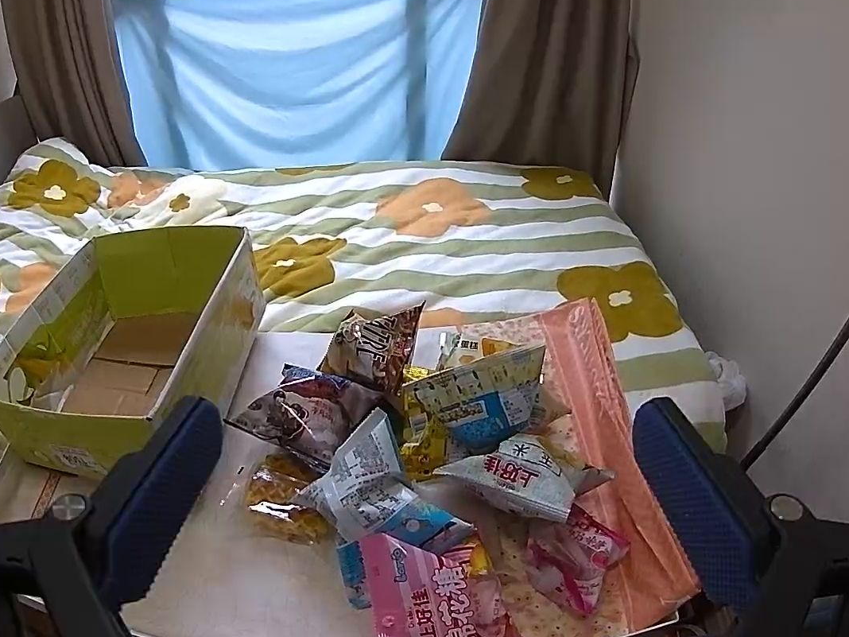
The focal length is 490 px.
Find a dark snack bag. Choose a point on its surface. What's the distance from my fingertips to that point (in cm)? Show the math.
Where the fingertips would meet: at (427, 398), depth ≈ 12.9 cm
Dark snack bag: at (367, 351), depth ≈ 48.6 cm
Ahead = object depth − fingertip depth = 48.6 − 12.9 = 35.7 cm
Right of the fingertips ≈ -5.7 cm
Down from the fingertips ≈ 5.1 cm
Straight-line distance = √(ahead² + right² + down²) = √(35.7² + (-5.7)² + 5.1²) = 36.5 cm
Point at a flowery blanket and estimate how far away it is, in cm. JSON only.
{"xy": [478, 242], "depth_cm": 112.0}
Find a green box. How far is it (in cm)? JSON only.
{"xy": [199, 271], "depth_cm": 59.0}
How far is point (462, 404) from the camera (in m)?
0.393
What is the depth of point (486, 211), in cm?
123.7
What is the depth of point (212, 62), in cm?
150.3
